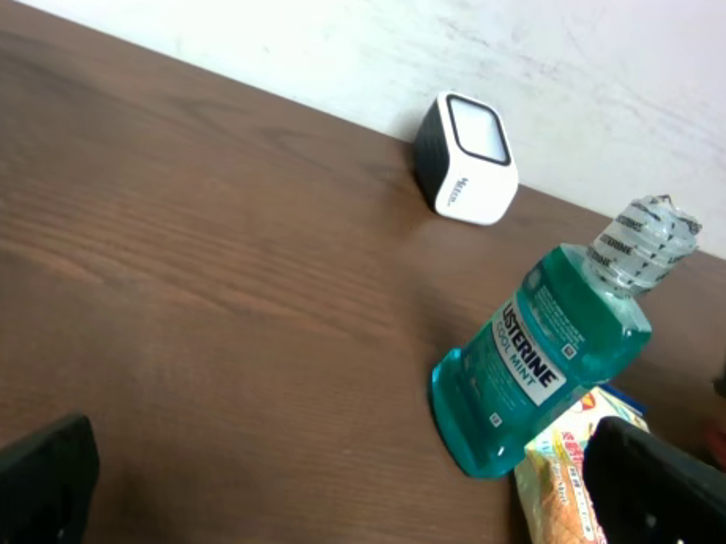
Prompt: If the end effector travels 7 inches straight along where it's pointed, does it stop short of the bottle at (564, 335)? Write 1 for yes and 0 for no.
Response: 0

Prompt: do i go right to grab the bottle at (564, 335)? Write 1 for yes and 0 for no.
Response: 1

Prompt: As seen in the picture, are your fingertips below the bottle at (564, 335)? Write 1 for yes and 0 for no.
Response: 1

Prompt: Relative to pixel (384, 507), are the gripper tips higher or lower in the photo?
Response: higher

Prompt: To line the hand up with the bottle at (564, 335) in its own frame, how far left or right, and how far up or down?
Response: right: 4.3 inches; down: 2.6 inches

